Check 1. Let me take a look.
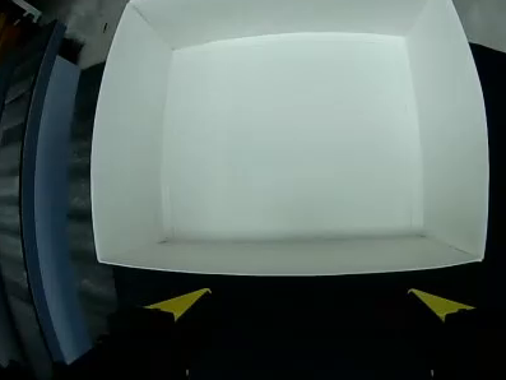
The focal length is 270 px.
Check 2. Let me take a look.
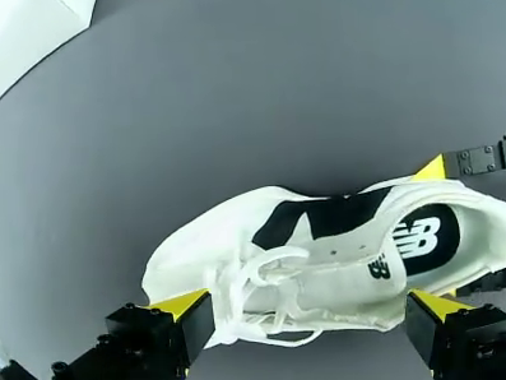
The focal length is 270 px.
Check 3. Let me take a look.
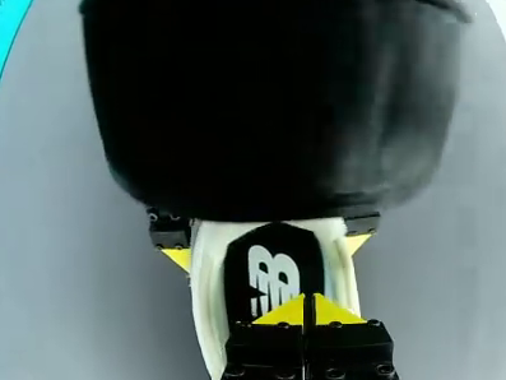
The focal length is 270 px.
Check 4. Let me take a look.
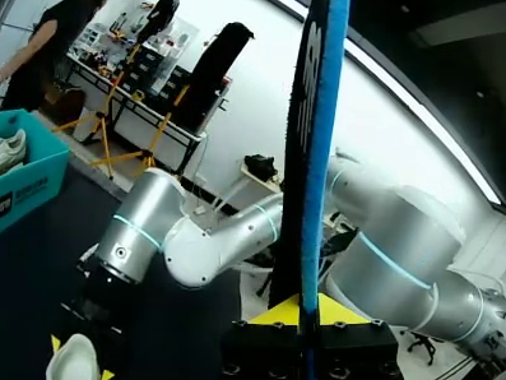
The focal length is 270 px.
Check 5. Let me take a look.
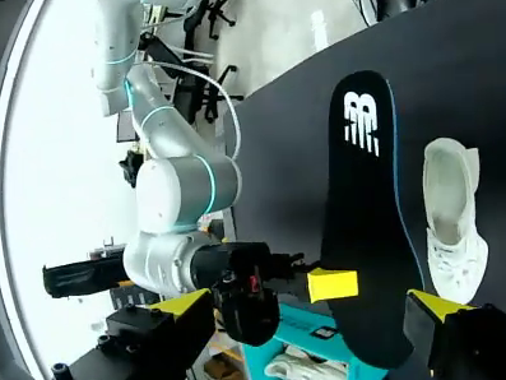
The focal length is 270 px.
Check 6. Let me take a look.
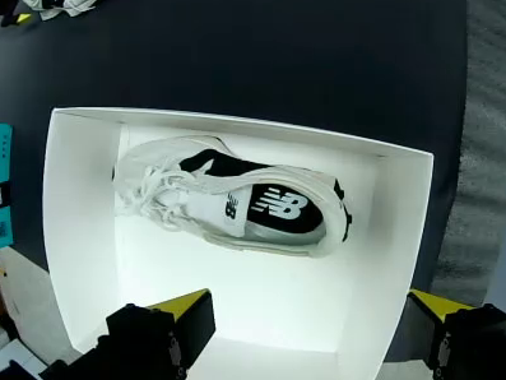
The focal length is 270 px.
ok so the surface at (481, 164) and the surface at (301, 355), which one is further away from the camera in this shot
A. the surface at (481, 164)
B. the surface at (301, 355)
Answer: B
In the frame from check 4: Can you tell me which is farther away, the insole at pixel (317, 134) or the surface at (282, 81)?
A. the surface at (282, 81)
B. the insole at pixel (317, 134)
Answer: A
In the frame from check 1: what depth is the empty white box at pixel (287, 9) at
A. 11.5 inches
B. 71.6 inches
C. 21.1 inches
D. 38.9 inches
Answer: A
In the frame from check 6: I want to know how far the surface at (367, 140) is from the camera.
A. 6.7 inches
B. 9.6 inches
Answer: A
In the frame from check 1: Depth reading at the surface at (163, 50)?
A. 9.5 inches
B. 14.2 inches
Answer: B
